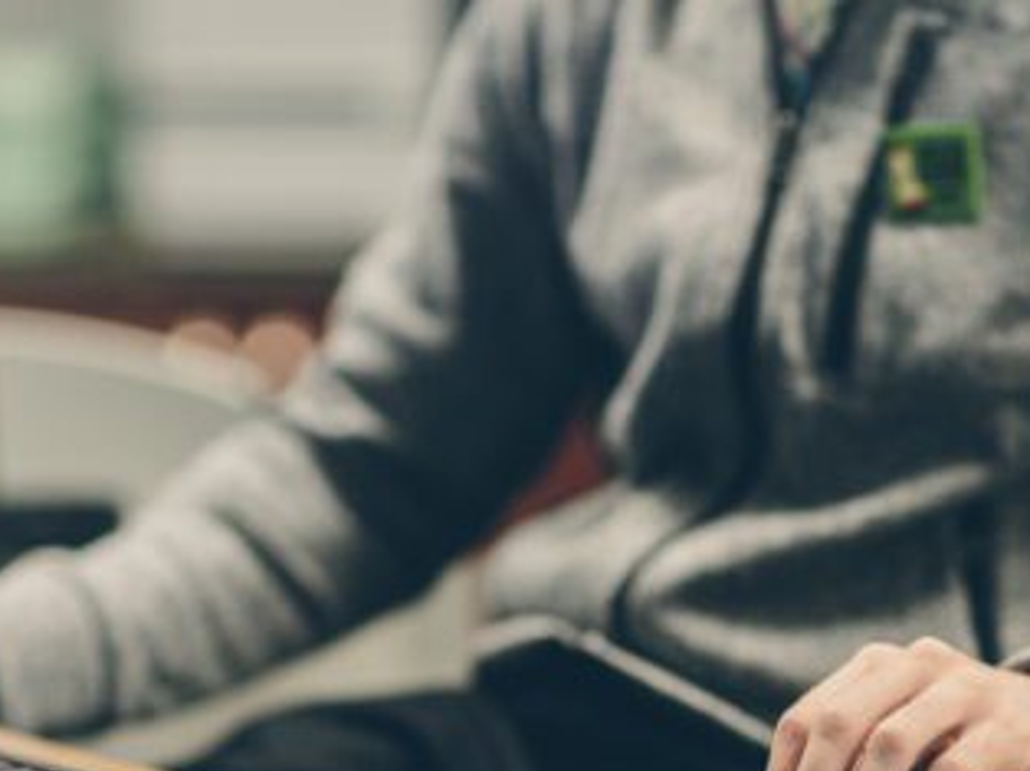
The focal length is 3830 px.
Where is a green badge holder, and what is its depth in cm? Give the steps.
Pixel: (933, 172)
Opposite edges: (884, 139), (982, 208)
Span in the image = sqrt((982 - 884)**2 + (208 - 139)**2) = 120 px
Physical span ~ 5.5 cm
Distance from the camera = focal length * physical span / span in the image = 3830 * 5.5 / 120 = 175.5 cm
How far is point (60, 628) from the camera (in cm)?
189.5
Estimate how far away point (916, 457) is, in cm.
178.2
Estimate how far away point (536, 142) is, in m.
2.002
